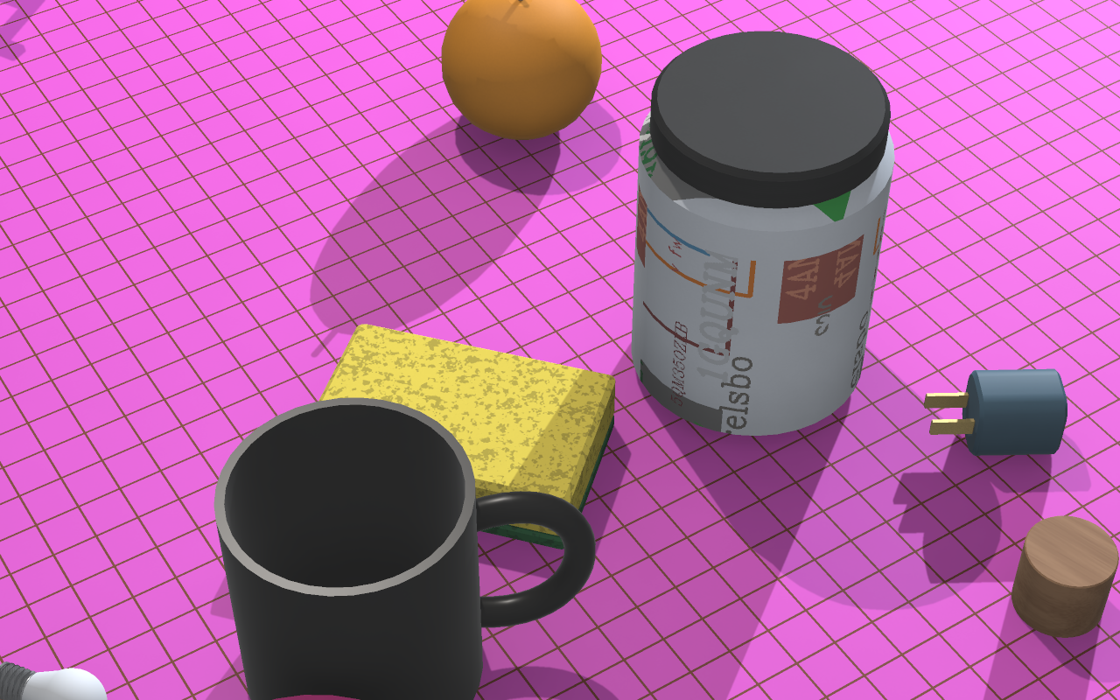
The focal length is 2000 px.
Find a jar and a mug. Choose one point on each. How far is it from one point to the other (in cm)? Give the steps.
Jar: at (759, 230), depth ≈ 64.3 cm
Mug: at (367, 527), depth ≈ 65.6 cm
Difference in the image plane ≈ 15.9 cm
Depth difference = 65.6 − 64.3 = 1.3 cm
Distance = √(difference in the image plane² + depth difference²) = √(15.9² + 1.3²) = 16.0 cm
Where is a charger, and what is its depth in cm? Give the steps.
Location: (1006, 412)
Edge pixels: (995, 370), (996, 454)
Apparent size = √((996 − 995)² + (454 − 370)²) = 84 px
True size ≈ 3.0 cm
Distance from the camera = focal length × true size / apparent size = 2000 × 3.0 / 84 = 71.4 cm
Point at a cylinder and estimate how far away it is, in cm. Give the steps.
Location: (1064, 576)
Edge pixels: (1049, 634), (1080, 518)
Apparent size = √((1080 − 1049)² + (634 − 518)²) = 120 px
True size ≈ 3.9 cm
Distance from the camera = focal length × true size / apparent size = 2000 × 3.9 / 120 = 65.0 cm
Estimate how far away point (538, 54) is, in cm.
79.4
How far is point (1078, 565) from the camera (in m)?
0.65
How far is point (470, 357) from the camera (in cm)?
71.2
